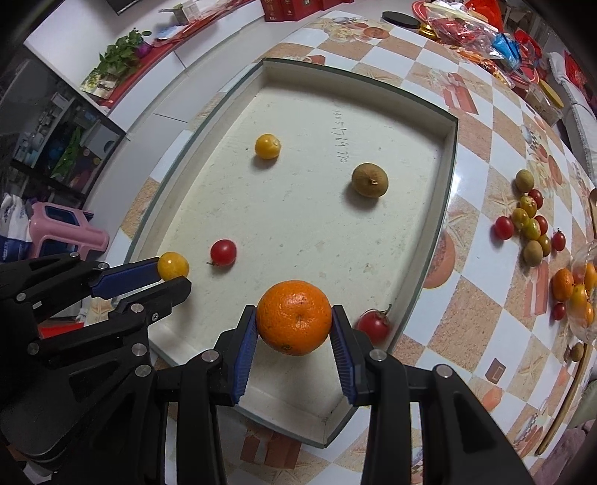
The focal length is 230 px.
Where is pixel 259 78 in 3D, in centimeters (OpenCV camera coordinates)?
(-3.8, -19.6, 19.7)

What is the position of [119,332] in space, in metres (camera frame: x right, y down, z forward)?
(-0.078, 0.035, 0.077)

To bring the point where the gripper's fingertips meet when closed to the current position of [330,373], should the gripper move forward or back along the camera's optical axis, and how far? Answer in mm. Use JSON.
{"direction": "forward", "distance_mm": 28}

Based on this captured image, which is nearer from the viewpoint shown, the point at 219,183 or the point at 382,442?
the point at 382,442

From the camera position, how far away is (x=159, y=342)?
15.8 centimetres

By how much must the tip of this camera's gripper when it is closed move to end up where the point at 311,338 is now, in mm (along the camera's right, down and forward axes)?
(8, 3, -25)

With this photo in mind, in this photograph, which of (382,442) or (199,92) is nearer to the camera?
(382,442)

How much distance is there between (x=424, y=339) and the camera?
152mm

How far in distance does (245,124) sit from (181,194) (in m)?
0.097

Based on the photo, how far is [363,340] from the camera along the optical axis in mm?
92

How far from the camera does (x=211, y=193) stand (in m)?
0.195

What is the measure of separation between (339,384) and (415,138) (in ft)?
0.750

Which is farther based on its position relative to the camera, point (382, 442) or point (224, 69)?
point (224, 69)

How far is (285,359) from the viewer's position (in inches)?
6.44

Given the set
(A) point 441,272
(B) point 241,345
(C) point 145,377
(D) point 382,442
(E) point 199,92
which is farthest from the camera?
(E) point 199,92

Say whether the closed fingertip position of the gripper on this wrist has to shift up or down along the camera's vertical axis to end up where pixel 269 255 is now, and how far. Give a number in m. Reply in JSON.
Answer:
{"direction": "up", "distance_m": 0.036}

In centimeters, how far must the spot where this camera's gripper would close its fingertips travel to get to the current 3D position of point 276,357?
5.7

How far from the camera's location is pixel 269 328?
10.5 cm

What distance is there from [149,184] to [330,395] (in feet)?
0.888

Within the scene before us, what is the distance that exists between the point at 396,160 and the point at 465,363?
19.0cm

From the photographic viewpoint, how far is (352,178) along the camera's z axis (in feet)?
0.538

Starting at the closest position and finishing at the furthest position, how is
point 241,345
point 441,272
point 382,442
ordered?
point 382,442 < point 241,345 < point 441,272

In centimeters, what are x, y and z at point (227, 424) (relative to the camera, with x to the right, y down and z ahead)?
(-6.0, 15.4, 16.1)

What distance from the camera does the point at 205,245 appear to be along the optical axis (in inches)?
7.35

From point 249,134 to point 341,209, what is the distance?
11.8cm

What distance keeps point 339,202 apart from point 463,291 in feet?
0.431

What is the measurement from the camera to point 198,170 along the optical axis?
0.659 feet
